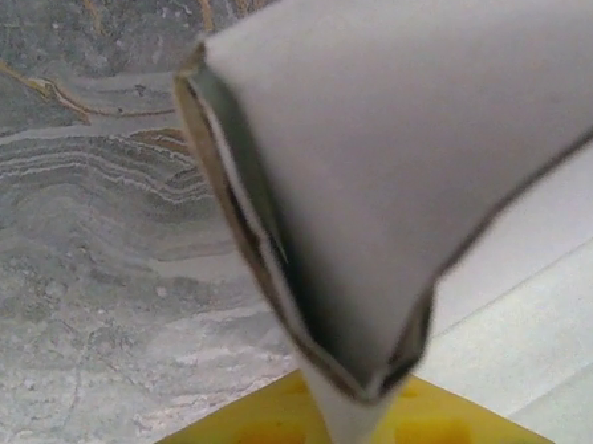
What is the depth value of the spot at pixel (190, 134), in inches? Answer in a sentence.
The distance from the camera to the spot at pixel (190, 134) is 5.1 inches.

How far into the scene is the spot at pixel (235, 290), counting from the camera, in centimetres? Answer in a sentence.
The z-distance from the camera to the spot at pixel (235, 290) is 14.0 centimetres.

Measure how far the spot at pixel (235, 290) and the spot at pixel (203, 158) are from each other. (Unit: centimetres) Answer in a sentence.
Taking depth into account, the spot at pixel (235, 290) and the spot at pixel (203, 158) are 3.6 centimetres apart.

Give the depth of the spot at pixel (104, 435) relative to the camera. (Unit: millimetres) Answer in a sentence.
The z-distance from the camera to the spot at pixel (104, 435) is 139 millimetres.

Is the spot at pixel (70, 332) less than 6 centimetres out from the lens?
No.

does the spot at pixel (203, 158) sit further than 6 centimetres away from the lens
Yes.

